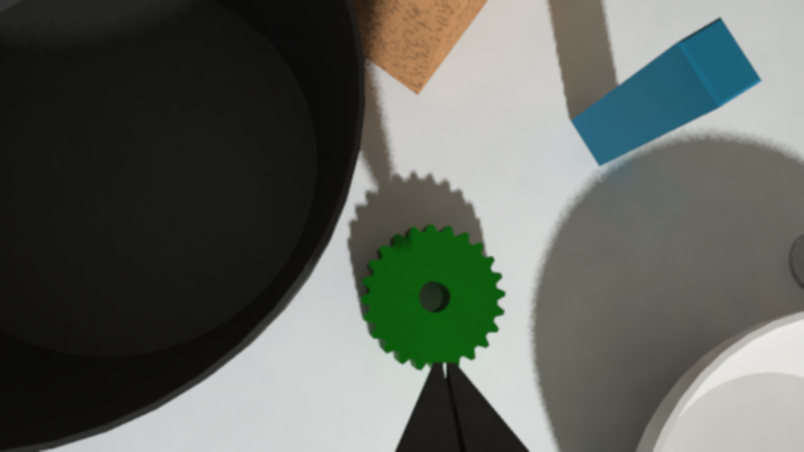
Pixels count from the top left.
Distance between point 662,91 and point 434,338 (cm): 9.5 centimeters
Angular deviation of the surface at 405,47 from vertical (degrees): 0 deg
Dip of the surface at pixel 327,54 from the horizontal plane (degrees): 80 deg
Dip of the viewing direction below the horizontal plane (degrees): 79 deg
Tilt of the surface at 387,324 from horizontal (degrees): 0 deg
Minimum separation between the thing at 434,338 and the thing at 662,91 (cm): 5.4 centimeters
